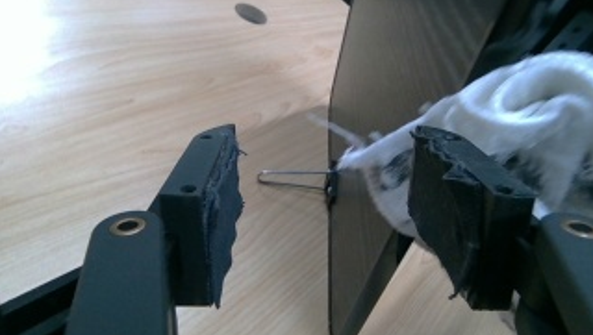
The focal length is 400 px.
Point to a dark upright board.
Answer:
(410, 49)

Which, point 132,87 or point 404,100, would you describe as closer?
point 404,100

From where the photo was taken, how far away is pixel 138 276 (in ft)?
0.190

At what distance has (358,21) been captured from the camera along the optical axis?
1.185 ft

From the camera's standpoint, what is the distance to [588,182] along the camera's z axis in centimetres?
10.8

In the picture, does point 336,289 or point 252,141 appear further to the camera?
point 252,141

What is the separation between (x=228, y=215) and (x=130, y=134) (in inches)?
11.11

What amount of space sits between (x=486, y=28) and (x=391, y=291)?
11.00 inches

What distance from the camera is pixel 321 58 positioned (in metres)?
0.567

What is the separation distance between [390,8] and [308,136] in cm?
20.7

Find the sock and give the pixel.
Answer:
(577, 115)

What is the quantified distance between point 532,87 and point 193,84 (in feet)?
1.179

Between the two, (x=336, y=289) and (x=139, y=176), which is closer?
(x=336, y=289)

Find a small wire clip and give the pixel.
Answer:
(295,178)

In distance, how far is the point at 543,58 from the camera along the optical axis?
4.29 inches

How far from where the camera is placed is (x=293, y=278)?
32.5cm

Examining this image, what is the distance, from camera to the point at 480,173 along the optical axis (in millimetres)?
79

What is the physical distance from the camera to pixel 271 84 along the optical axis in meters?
0.476

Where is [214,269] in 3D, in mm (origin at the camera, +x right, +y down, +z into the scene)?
(-16, 20, 80)

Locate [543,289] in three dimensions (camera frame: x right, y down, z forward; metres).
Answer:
(0.040, 0.020, 0.067)
